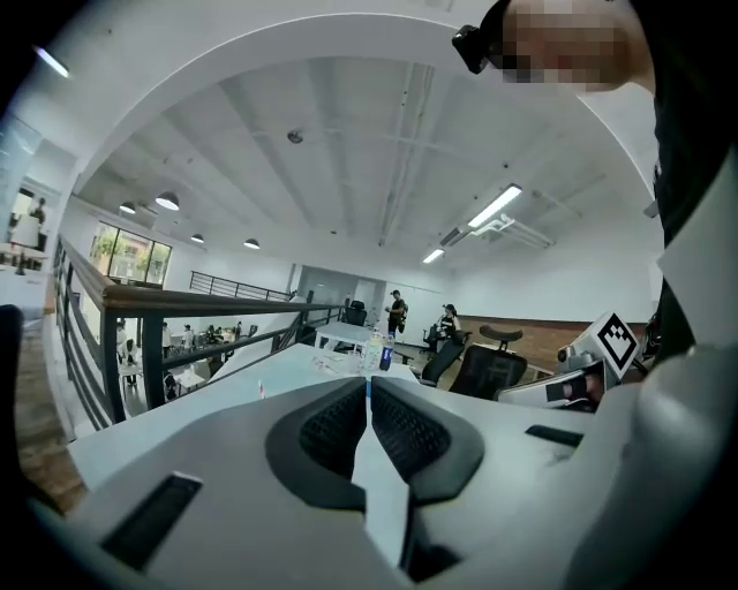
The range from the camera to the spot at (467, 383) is 124 centimeters.
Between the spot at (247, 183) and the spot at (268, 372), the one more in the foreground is the spot at (268, 372).
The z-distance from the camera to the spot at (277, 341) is 425 centimeters.
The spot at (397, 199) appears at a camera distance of 363 centimeters.
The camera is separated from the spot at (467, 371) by 130 centimeters.
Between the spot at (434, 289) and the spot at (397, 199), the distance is 357 centimeters.
